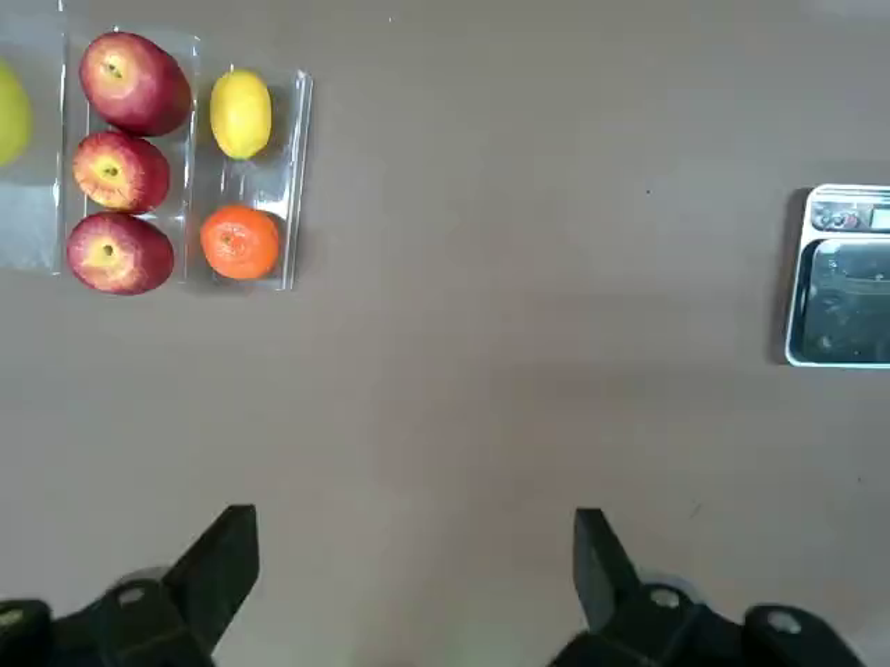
Prompt: If x were measured rightward from the left edge, which of the orange near (239, 242) and the image centre would have the higher x, the centre or the object?
Response: the centre

Prompt: Which image half, right or left, should the arm drop a lid in so it is on the other side from the lemon?
Response: right

Prompt: From the middle of the image, which direction, right or left, should a sideways sweep go so that it meets the lemon on its way to the border?
Response: left

